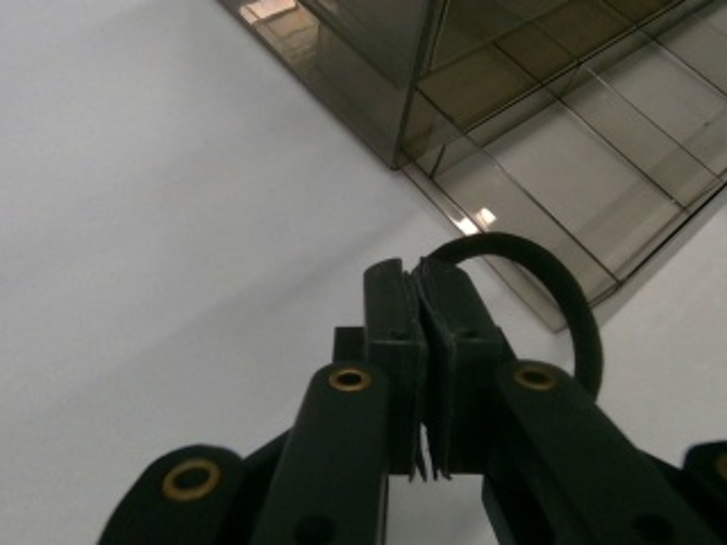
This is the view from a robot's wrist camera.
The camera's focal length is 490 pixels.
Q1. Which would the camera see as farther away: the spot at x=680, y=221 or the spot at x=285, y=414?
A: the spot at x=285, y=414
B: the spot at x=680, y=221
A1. B

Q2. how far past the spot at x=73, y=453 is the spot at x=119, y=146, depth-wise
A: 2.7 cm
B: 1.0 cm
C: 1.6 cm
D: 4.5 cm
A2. D

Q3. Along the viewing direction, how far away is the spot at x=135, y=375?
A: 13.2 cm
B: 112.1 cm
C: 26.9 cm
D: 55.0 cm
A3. A

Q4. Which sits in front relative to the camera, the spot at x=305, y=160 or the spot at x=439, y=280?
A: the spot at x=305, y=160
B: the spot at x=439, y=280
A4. B

